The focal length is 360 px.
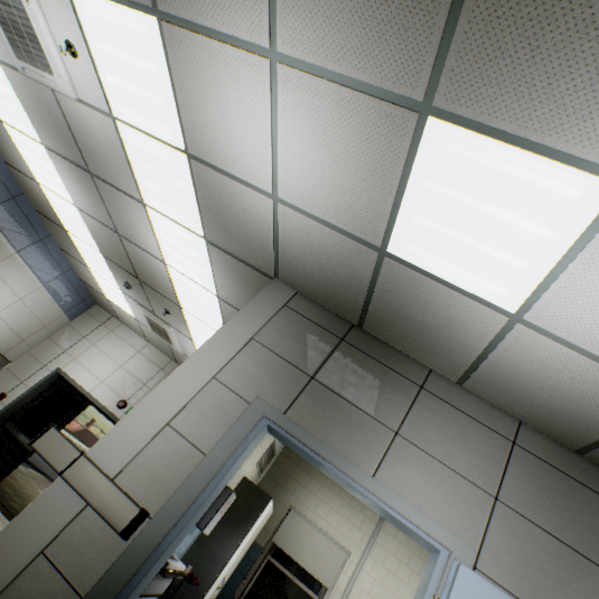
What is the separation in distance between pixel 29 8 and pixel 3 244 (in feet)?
17.7

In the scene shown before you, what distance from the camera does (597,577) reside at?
2193mm

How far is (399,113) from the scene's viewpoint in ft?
6.40

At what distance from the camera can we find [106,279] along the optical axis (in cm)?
756

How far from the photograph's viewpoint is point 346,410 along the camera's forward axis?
9.43 ft

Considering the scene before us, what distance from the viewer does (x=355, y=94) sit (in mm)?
2037

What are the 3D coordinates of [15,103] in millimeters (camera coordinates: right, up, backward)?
(-3580, 2471, -4837)

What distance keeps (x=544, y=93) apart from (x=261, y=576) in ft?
25.0

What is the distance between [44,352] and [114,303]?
2.09 meters

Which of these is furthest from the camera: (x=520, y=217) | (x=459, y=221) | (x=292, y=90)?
(x=292, y=90)

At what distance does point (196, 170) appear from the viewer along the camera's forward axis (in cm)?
339

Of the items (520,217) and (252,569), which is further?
(252,569)

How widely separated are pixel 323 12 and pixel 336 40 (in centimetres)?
14

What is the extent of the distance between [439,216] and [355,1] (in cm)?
118

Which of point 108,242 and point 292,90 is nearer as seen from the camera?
point 292,90

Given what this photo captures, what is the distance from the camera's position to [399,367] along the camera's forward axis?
3138 mm

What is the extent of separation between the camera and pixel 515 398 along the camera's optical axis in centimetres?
271

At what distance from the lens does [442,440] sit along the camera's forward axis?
2.74 meters

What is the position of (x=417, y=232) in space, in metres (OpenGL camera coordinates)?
(0.78, 0.44, -2.34)

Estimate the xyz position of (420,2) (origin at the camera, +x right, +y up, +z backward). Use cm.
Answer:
(54, 132, -160)

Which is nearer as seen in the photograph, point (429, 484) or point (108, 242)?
point (429, 484)

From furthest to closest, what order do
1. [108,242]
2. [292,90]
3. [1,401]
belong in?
[1,401]
[108,242]
[292,90]

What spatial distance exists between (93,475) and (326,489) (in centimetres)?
556
